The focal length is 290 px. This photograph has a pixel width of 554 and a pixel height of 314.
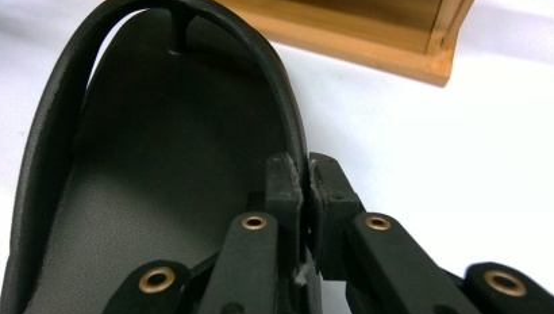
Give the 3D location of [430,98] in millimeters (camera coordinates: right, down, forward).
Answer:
(109, -42, 210)

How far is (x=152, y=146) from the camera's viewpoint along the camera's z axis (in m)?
0.166

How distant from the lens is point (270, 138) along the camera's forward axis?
0.162m

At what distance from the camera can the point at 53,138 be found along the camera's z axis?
15.2 cm

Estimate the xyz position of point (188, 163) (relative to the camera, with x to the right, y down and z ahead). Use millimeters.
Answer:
(-49, 3, 161)

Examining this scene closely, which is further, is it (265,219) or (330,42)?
(330,42)

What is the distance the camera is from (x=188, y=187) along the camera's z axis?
15.2 centimetres

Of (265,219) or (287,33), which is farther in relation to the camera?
(287,33)

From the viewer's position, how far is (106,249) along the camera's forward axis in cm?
13.3

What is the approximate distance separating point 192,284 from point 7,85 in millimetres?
257

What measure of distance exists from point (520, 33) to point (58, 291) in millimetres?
379

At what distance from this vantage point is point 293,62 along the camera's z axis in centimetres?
23.4

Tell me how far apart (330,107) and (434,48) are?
10.5 centimetres

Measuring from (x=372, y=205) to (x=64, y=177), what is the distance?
0.554 feet

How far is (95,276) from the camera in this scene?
12.5 cm

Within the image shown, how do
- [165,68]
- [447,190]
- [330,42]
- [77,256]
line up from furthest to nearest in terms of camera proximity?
[330,42], [165,68], [447,190], [77,256]

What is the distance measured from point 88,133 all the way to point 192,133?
63 mm

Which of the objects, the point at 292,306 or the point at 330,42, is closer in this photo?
the point at 292,306

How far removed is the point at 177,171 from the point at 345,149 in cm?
9.9

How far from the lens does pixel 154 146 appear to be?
166 mm

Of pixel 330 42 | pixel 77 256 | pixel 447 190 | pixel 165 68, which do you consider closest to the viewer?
pixel 77 256

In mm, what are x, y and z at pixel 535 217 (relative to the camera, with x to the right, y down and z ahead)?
(135, 31, 154)

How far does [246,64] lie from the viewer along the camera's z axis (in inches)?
7.29
